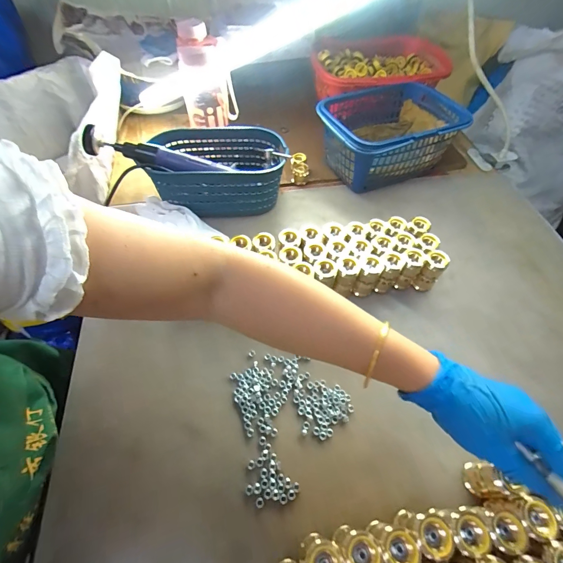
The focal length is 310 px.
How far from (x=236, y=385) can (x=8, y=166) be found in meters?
0.29

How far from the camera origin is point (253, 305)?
0.27m

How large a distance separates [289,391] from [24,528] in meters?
0.29

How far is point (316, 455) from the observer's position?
342mm

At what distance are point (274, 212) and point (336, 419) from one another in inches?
13.88

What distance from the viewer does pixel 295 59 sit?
735 mm

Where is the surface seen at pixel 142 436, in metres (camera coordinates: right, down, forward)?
(-0.149, 0.166, 0.335)

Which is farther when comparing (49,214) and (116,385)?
(116,385)

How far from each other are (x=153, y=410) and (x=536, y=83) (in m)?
1.07

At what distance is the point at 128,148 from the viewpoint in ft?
1.62

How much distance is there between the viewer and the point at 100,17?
703 millimetres

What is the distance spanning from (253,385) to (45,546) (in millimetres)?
234

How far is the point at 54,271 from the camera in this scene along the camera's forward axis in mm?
173

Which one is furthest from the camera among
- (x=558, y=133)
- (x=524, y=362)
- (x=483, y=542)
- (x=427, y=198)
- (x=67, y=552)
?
(x=558, y=133)

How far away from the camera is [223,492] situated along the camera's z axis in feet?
1.04

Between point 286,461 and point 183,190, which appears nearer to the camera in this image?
point 286,461

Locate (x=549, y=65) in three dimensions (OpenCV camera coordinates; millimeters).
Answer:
(646, -519, 751)

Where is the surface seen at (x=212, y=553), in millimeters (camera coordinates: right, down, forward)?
(-65, 254, 292)

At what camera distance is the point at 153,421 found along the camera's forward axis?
0.34 m

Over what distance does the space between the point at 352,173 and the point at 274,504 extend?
0.50 m

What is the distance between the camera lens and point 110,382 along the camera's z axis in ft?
1.17

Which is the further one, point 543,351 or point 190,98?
point 190,98

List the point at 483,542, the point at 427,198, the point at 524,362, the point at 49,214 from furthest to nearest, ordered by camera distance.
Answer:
1. the point at 427,198
2. the point at 524,362
3. the point at 483,542
4. the point at 49,214
